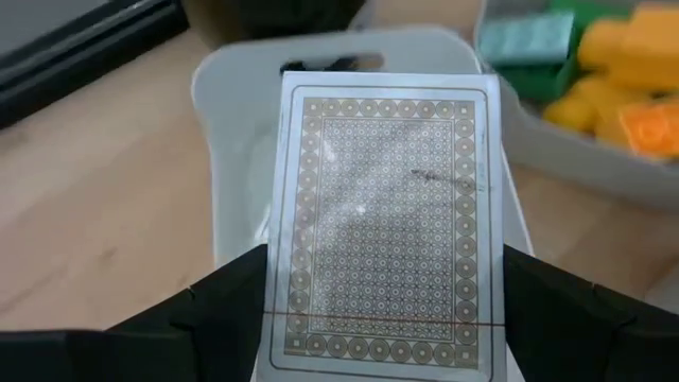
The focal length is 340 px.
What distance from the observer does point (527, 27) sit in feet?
0.78

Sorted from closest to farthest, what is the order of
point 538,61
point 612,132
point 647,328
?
point 647,328 < point 612,132 < point 538,61

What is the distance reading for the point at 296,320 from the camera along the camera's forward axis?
0.295 ft

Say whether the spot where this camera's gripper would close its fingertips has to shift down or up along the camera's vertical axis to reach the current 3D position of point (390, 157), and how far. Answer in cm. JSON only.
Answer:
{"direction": "up", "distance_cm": 2.9}

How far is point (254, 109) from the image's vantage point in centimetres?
18.6

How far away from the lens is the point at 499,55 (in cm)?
24.3

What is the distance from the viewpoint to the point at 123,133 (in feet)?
0.80

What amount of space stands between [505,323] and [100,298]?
8.92 inches

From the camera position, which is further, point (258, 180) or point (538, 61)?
point (538, 61)

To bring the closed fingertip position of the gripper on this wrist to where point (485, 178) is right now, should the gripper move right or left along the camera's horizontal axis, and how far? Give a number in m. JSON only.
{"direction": "right", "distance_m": 0.029}

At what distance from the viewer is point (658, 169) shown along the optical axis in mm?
181

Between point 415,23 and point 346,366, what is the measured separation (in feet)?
0.89

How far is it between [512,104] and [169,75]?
0.782ft

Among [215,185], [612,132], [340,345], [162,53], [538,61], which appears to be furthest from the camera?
[162,53]

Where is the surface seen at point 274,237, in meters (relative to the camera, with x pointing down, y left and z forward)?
(0.012, 0.019, 0.095)

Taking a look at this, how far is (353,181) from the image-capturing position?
0.317 ft

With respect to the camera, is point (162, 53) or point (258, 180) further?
point (162, 53)

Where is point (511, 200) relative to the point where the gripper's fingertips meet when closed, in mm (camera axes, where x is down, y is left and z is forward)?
(-17, -64, 40)

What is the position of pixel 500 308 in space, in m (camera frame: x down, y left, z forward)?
(0.030, -0.042, 0.090)

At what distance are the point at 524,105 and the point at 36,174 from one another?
1.130 ft

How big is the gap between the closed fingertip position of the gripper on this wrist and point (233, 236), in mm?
89

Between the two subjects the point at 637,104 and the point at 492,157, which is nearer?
the point at 492,157

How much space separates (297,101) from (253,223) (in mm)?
95

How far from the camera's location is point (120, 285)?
21.0 centimetres

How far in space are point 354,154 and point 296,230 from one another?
27 millimetres

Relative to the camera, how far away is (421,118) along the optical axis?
0.10 meters

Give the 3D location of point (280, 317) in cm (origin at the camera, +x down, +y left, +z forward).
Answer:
(3.2, 1.6, 9.0)
